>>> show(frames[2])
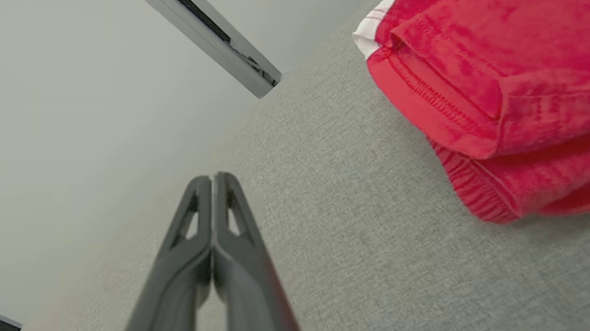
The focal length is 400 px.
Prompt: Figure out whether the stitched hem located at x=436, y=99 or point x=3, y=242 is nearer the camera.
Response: the stitched hem located at x=436, y=99

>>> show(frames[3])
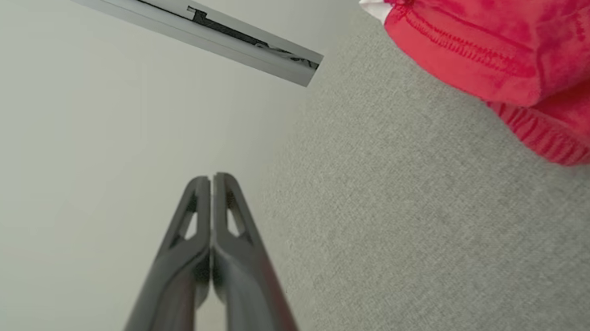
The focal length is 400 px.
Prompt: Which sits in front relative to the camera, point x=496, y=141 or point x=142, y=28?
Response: point x=496, y=141

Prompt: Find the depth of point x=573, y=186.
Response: 0.167 m

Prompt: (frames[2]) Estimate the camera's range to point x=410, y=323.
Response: 0.196 m

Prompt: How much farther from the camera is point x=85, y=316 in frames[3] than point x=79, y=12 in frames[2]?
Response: 0.356 m

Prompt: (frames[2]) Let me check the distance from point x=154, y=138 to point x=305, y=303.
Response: 0.628 m

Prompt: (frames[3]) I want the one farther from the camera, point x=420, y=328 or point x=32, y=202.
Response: point x=32, y=202

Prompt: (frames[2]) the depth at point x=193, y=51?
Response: 0.699 m

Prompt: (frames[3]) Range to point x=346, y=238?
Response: 0.279 m

